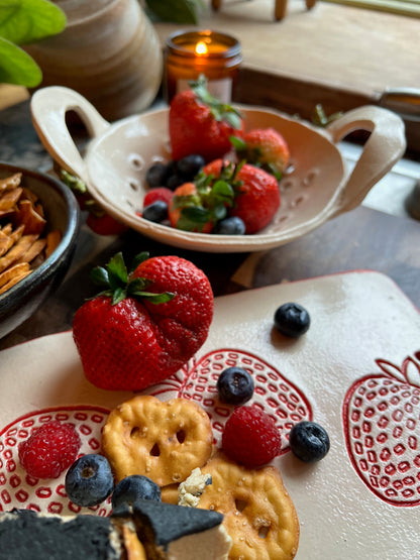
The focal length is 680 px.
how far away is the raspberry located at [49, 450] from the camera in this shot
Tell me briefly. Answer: The raspberry located at [49, 450] lies at roughly 20.8 cm from the camera.
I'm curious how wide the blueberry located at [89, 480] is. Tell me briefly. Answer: For the blueberry located at [89, 480], the width is 1.6 cm.
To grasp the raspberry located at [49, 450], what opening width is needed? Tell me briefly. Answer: The raspberry located at [49, 450] measures 2.0 cm across.
